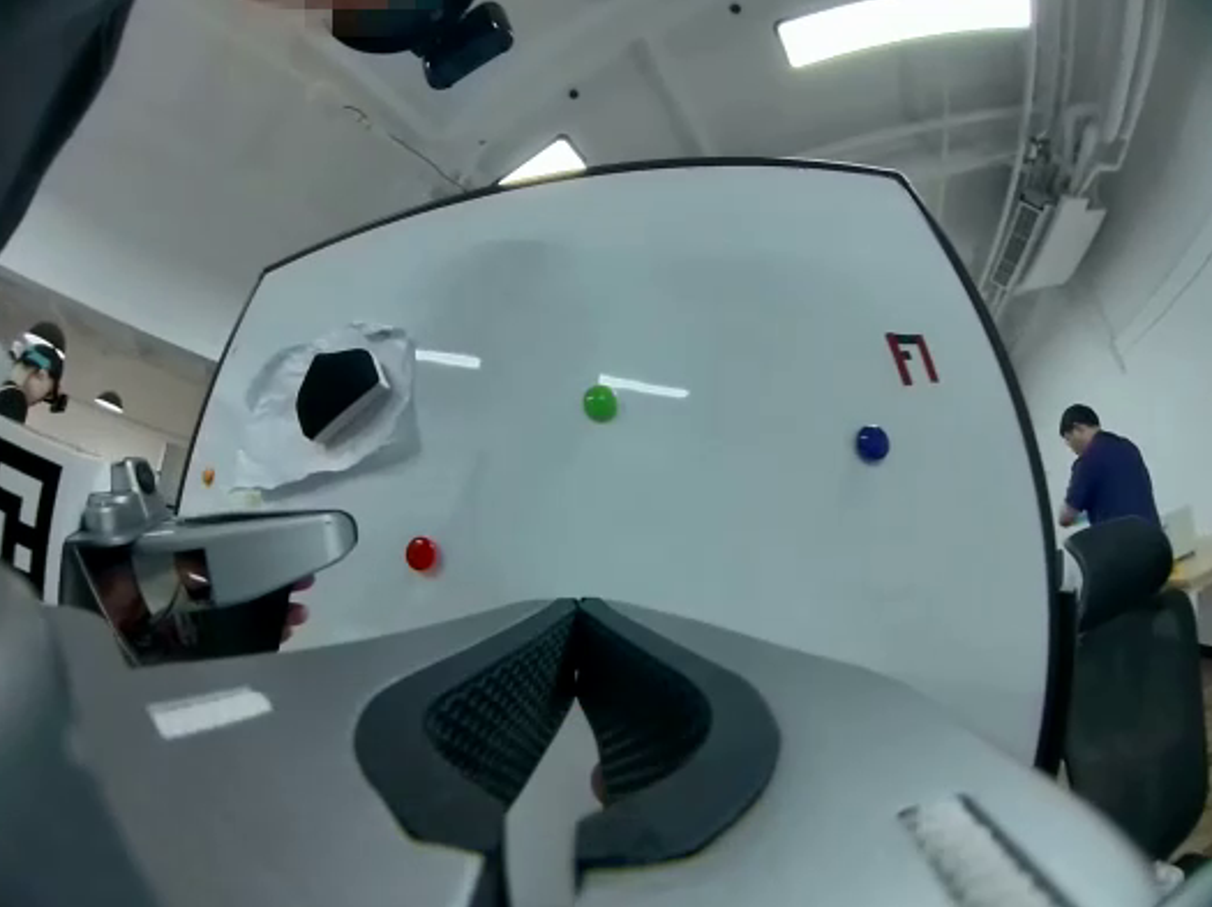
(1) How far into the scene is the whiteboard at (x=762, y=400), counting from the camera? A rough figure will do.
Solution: 27 cm
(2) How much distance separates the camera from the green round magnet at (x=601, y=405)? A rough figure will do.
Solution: 30 cm
